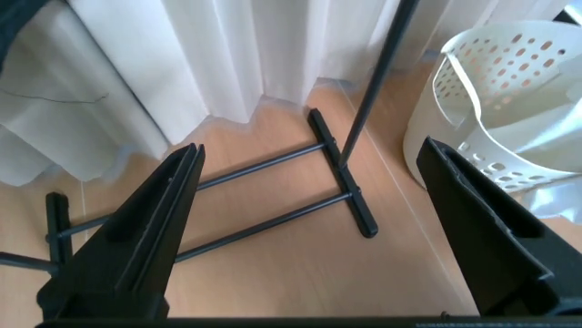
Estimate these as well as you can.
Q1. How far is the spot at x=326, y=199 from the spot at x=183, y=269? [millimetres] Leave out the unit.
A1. 403

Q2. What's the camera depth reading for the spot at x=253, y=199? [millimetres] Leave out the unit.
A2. 813

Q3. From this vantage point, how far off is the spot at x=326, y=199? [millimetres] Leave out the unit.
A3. 801

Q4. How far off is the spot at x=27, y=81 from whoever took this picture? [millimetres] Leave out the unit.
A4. 548

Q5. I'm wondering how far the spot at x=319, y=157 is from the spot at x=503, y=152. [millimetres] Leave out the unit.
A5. 453

